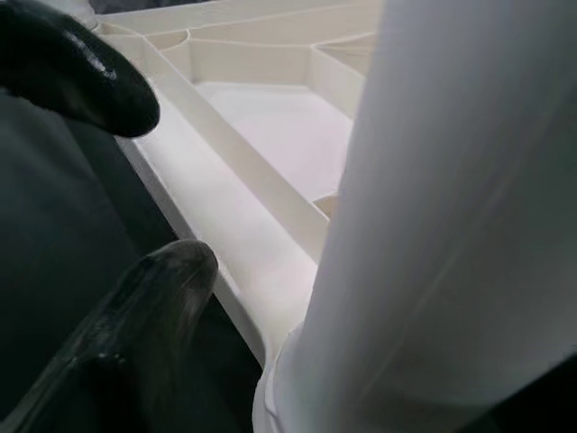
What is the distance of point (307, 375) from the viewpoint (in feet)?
0.236

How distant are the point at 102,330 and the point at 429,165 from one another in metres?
0.057

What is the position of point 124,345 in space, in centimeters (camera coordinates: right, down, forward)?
(-2.7, 2.2, 5.9)

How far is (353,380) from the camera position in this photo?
0.217 feet

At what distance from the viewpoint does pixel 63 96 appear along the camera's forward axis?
86 millimetres

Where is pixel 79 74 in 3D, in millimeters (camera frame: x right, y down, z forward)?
(-47, -31, 82)

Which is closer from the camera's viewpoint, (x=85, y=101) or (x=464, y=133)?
(x=464, y=133)

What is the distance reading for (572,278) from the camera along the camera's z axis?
5.2 cm

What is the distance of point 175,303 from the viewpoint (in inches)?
2.85

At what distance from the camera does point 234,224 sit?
5.79 inches

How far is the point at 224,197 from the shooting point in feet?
0.519

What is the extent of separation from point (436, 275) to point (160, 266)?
0.055m

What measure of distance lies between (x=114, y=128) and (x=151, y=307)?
0.149 feet

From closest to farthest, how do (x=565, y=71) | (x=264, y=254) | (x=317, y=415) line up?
1. (x=565, y=71)
2. (x=317, y=415)
3. (x=264, y=254)

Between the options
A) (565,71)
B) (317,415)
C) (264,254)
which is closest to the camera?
(565,71)

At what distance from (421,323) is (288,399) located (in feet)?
0.115

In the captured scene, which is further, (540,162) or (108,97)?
(108,97)

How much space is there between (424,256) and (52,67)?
0.088 m

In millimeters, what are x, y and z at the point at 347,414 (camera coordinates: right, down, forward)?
(11, 39, 70)

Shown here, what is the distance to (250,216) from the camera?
0.151m

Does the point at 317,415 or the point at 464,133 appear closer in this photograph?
the point at 464,133

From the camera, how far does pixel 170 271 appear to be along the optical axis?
7.8cm

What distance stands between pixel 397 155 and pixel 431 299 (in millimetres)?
24
